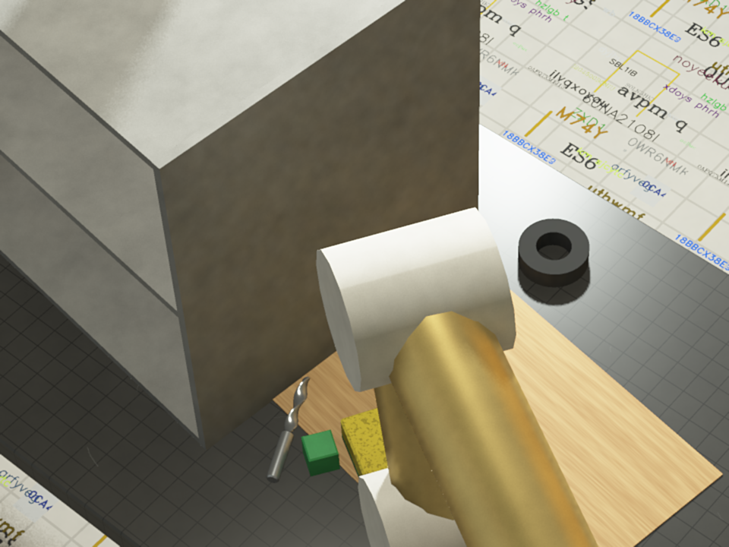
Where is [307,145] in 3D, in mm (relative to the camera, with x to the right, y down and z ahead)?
(-43, -98, 1719)

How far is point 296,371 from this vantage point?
6.297 ft

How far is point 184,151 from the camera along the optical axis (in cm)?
160.9

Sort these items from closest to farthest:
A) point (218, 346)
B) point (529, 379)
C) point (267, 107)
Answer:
point (267, 107) → point (218, 346) → point (529, 379)

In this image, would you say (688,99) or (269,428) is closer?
(269,428)

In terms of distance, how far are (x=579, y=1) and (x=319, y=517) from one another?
137.8cm

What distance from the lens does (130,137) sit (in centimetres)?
162.0

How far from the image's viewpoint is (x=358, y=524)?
6.044 ft

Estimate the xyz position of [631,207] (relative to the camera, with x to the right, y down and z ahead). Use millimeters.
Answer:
(338, -83, 2834)

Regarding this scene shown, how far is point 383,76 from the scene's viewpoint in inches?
68.34

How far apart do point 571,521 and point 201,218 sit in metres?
0.410

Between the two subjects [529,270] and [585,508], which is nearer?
[585,508]

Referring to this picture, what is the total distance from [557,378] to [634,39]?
1.177 m

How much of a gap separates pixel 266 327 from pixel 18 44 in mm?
322

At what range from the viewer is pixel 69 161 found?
6.054 ft

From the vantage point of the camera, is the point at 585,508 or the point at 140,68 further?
the point at 585,508

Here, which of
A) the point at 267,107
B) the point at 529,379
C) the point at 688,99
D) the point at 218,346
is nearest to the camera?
the point at 267,107

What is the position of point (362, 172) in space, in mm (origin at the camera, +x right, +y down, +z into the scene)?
(-2, -81, 1800)

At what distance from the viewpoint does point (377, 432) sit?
73.34 inches

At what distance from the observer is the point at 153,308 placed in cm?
197.5

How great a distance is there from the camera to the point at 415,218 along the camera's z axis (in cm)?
190.7

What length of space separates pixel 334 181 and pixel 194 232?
0.149 m

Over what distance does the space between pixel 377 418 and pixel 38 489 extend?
84.4cm
